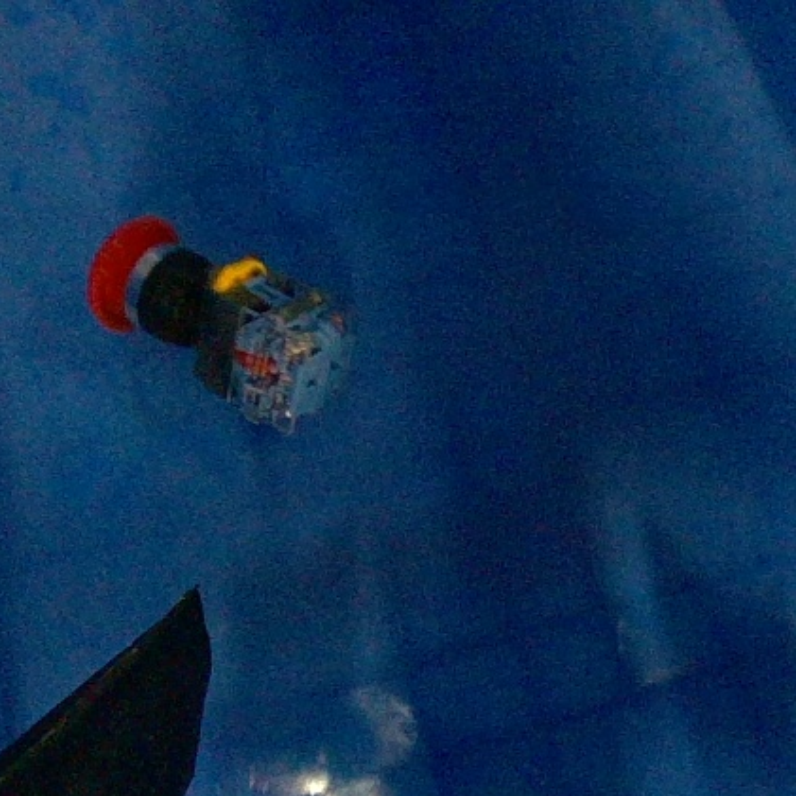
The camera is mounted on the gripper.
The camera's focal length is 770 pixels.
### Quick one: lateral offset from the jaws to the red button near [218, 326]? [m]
Left by 0.067 m.

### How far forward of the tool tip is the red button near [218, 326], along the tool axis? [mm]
About 110 mm.

